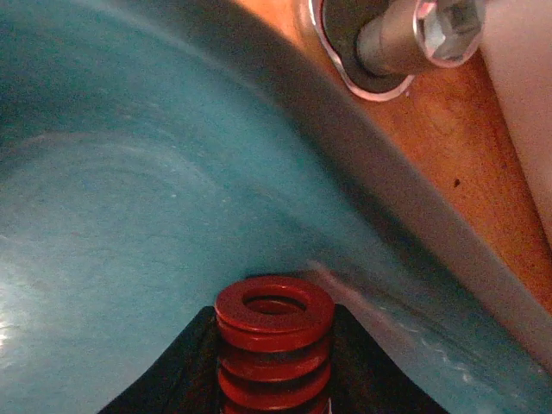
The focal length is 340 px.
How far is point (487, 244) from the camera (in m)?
0.125
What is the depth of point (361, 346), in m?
0.067
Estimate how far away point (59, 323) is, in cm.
8.7
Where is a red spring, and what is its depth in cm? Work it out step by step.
Pixel: (272, 318)
Edges: (222, 344), (330, 344)
Size in pixels = 330 - 222 = 108 px
Actual size ≈ 2.6 cm
Depth = focal length * actual size / size in pixels = 340 * 2.6 / 108 = 8.2 cm
